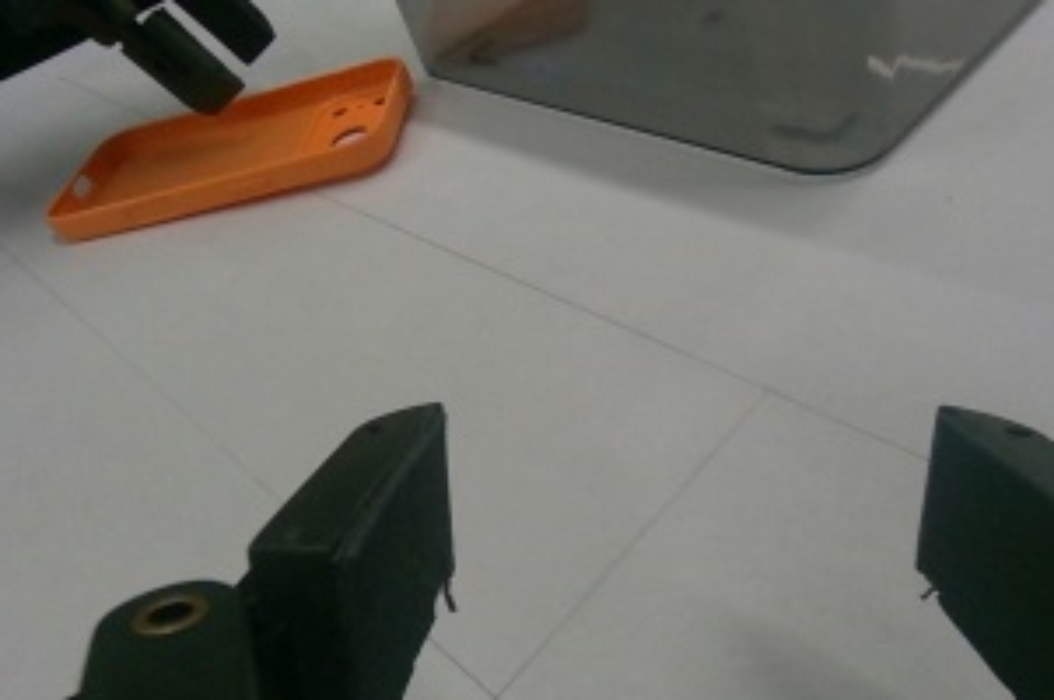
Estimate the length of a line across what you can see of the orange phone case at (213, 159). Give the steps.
True span ≈ 15.4 cm
Opposite edges: (53, 205), (407, 105)
Span in the image = √((407 - 53)² + (205 - 105)²) = 368 px
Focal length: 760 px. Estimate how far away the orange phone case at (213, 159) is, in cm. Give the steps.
Depth = focal length · true span / span in the image = 760 · 15.4 / 368 = 31.8 cm
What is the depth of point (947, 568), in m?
0.095
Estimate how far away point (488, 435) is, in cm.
19.4
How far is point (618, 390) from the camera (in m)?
0.195
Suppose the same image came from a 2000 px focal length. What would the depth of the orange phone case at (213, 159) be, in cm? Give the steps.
Depth = focal length · true span / span in the image = 2000 · 15.4 / 368 = 83.7 cm
